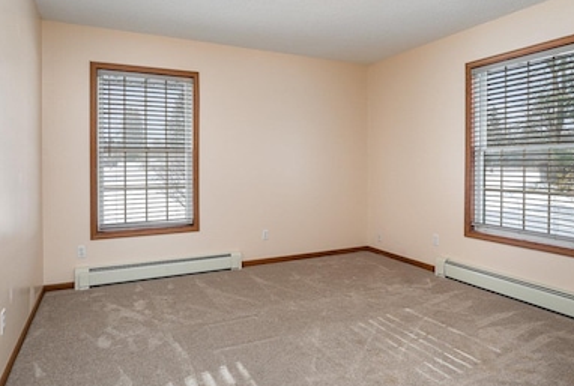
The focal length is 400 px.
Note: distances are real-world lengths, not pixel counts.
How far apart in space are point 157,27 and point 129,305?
2644 mm

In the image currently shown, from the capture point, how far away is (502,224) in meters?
3.84

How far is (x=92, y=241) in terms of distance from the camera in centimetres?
397

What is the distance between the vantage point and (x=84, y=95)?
3869 mm

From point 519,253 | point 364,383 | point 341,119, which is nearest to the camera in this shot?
point 364,383

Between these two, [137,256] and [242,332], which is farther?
[137,256]

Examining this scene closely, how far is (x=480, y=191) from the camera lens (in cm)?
403

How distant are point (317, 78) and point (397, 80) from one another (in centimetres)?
100

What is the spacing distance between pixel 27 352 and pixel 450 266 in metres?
3.74

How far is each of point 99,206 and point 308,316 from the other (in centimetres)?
238

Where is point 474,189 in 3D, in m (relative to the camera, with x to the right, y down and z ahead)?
(1.90, -0.04, 4.07)

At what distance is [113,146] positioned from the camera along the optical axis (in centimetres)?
406

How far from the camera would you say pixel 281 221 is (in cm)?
497

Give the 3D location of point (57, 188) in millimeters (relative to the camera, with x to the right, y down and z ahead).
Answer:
(-2215, -48, 3819)

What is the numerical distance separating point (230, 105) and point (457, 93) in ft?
8.09

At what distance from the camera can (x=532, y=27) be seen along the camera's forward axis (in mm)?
3414

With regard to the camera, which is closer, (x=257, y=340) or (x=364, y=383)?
(x=364, y=383)

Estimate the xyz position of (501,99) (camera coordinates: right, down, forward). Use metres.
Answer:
(2.03, -0.89, 3.76)

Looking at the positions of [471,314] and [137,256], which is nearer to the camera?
[471,314]

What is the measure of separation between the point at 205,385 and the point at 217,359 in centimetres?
29

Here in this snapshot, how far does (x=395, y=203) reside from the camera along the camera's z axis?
16.5ft

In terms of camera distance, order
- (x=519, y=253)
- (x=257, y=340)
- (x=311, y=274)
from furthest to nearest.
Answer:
(x=311, y=274), (x=519, y=253), (x=257, y=340)

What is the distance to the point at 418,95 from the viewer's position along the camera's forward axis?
15.2 feet
